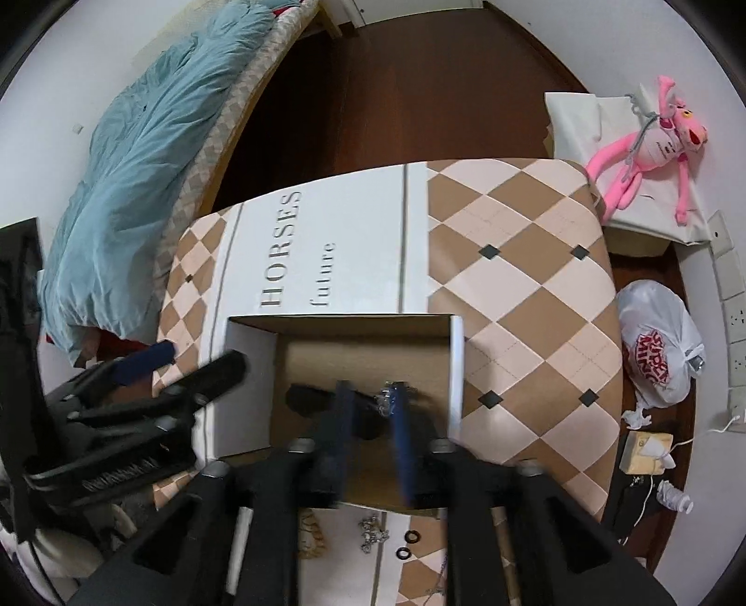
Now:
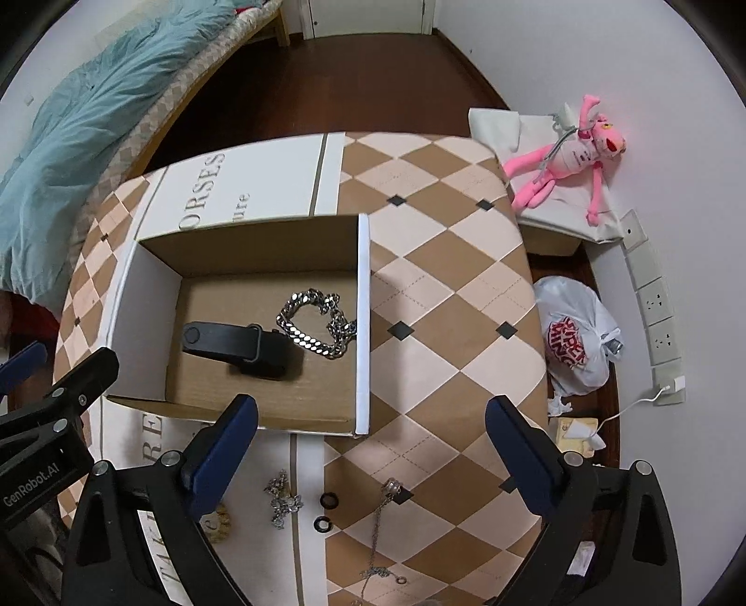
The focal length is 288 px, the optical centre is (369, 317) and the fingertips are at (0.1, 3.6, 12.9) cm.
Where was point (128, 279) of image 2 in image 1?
[225, 343]
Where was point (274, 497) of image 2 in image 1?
[365, 531]
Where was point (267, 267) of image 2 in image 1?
[360, 334]
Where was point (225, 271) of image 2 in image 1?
[319, 333]
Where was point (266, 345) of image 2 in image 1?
[363, 424]
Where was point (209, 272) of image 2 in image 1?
[303, 334]
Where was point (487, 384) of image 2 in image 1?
[563, 449]
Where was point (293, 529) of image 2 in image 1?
[378, 555]
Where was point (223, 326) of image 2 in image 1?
[320, 392]
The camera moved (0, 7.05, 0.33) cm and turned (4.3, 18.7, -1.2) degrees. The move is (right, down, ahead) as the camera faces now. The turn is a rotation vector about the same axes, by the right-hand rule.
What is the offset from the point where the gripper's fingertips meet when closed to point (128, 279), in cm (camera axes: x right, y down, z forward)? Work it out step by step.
Same point in image 1: (225, 343)
Lens distortion: too large to triangulate
Depth ~ 15.5 cm
Right of the camera ~ -17.8 cm
Down from the camera ~ -2.8 cm
Offset = (right, down, depth) - fingertips = (-17.8, -2.8, 15.5) - (0.1, 3.6, 12.9) = (-17.9, -6.4, 2.6) cm
Between the fingers? no
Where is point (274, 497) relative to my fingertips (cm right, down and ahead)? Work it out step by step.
Same point in image 1: (365, 531)
Lens distortion: too large to triangulate
Depth ~ 17.4 cm
Right of the camera ~ -7.1 cm
Down from the camera ~ 13.4 cm
Offset = (right, down, depth) - fingertips = (-7.1, 13.4, 17.4) - (0.1, 3.6, 12.9) = (-7.2, 9.8, 4.5) cm
Between the fingers? no
